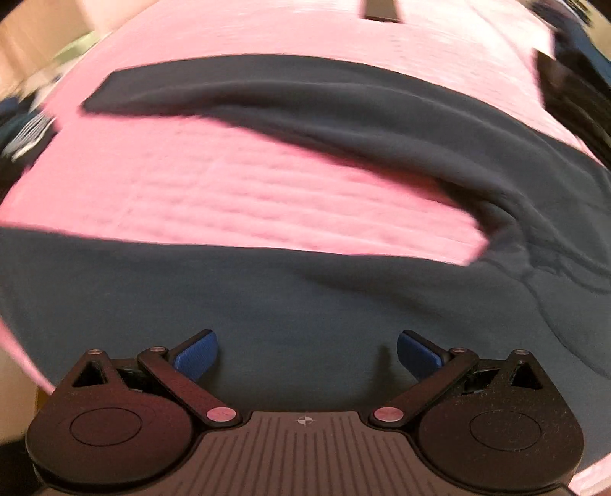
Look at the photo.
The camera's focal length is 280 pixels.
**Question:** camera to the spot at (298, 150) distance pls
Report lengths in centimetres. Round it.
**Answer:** 23 centimetres

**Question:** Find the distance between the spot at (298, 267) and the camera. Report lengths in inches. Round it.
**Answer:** 8 inches

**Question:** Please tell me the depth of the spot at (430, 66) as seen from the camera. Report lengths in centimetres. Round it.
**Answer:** 29 centimetres

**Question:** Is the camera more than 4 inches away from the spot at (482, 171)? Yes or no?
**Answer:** yes

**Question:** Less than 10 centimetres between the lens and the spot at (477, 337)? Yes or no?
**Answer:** no

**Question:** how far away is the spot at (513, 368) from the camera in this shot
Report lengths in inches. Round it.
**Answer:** 3 inches

